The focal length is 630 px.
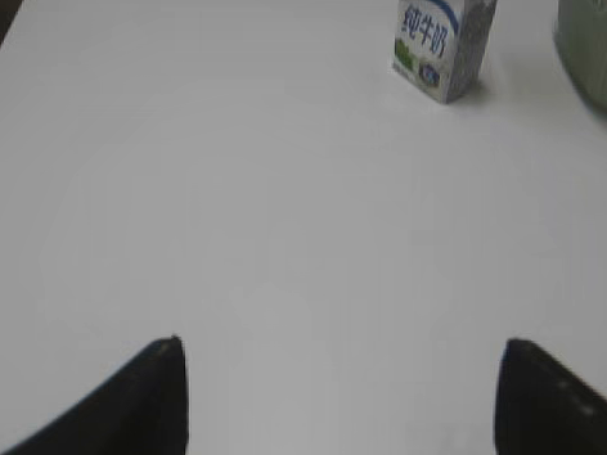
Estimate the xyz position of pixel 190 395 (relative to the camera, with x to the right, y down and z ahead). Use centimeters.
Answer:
(-6.6, 9.8, 37.6)

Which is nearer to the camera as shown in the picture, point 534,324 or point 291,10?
point 534,324

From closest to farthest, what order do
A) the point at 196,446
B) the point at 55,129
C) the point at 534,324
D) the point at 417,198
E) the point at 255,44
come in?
the point at 196,446 → the point at 534,324 → the point at 417,198 → the point at 55,129 → the point at 255,44

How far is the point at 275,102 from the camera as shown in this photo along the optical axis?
54.0 centimetres

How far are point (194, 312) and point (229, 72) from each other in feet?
0.818

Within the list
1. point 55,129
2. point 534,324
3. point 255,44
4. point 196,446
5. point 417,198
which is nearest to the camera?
point 196,446

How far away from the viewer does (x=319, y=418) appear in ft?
1.193

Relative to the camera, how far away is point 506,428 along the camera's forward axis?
112 millimetres

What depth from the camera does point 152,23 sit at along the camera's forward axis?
61.9 centimetres

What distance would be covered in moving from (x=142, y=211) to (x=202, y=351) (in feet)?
0.421

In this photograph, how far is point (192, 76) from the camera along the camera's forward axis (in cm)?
56.7

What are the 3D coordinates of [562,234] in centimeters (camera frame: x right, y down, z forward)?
(18.3, 0.5, 44.0)

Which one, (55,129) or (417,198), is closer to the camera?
(417,198)

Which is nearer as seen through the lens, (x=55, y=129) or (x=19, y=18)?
(x=55, y=129)

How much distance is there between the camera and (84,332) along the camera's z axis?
0.406m

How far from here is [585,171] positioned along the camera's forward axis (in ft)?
1.566

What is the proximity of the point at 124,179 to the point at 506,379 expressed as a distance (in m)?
0.421

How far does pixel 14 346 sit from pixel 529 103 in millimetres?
430

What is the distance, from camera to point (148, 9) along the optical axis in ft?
2.080

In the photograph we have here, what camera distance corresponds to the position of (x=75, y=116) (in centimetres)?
53.7

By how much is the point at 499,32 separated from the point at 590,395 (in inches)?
22.12

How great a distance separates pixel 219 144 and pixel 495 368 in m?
0.272

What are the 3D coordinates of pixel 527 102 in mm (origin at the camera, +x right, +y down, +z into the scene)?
(191, -107, 530)
